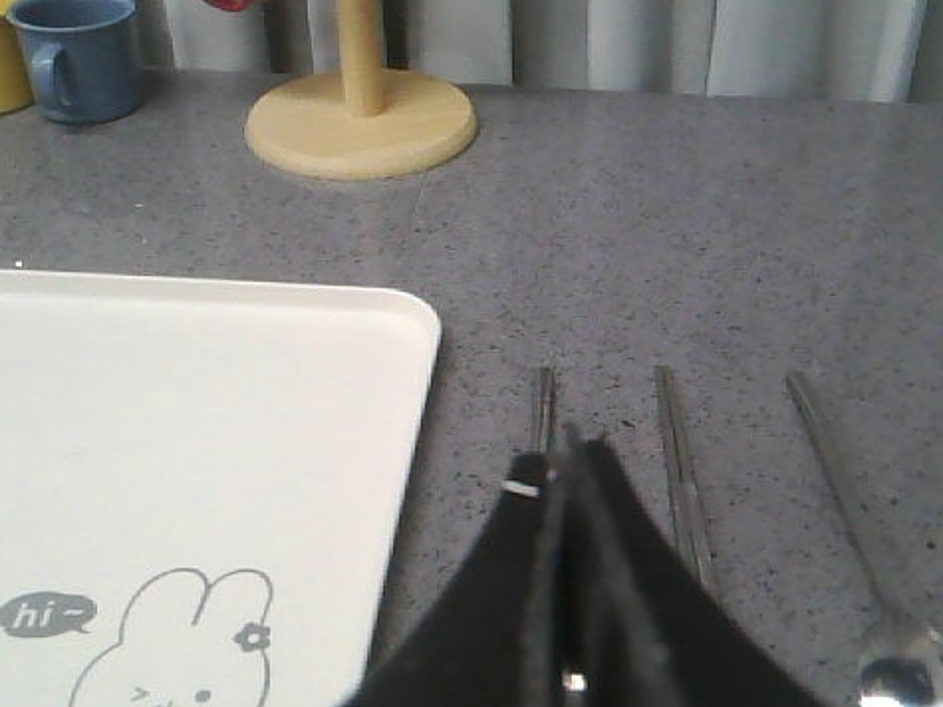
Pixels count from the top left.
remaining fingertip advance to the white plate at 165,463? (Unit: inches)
I'd say 9.4 inches.
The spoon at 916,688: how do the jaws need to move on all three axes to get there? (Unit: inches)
4.5 inches to the right, 6.8 inches down and 6.1 inches forward, gripper frame.
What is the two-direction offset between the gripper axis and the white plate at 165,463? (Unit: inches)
In gripper coordinates, pointing the fingers straight at the white plate at 165,463 calls for a shift of 6.2 inches to the left and 5.7 inches down.
